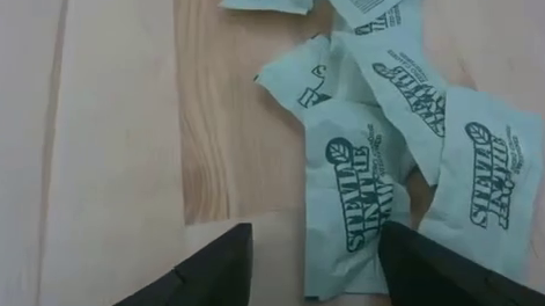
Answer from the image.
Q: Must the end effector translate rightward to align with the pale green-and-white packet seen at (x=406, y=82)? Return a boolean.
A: true
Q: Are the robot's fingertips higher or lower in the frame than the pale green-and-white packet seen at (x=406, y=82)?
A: lower
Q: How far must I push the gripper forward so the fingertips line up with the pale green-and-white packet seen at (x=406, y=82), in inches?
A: 0.9 in
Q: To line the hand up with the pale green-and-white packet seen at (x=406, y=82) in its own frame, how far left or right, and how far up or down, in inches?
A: 1.1 in right, 1.6 in up
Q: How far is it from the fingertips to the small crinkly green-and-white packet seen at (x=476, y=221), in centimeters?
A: 4.3 cm
